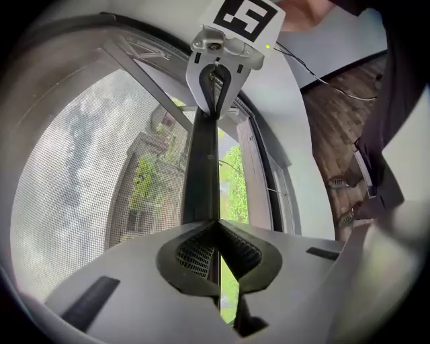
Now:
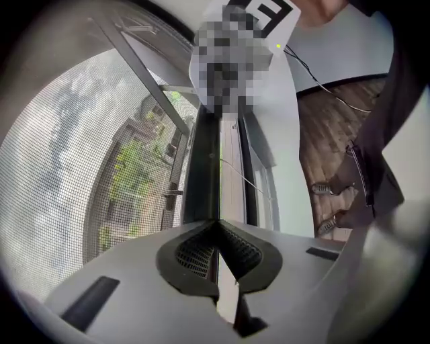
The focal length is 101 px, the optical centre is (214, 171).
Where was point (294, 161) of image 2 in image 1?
[308, 158]
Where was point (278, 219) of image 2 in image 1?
[298, 217]
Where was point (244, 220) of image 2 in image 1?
[270, 222]
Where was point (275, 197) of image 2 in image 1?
[294, 196]
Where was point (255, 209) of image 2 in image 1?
[278, 209]
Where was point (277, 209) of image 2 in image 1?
[297, 207]
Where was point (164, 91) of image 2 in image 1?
[183, 111]
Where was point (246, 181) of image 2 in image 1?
[268, 187]
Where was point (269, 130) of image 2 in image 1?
[281, 133]
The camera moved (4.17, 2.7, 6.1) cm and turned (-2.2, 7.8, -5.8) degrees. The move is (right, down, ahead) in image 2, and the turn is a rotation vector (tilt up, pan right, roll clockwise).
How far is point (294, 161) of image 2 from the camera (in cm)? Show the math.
Match in image 1: (308, 158)
Lens distortion: too large to triangulate
Depth ≈ 88.9 cm
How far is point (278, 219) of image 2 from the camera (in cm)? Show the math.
Match in image 1: (298, 217)
Lens distortion: too large to triangulate
Depth ≈ 84.5 cm
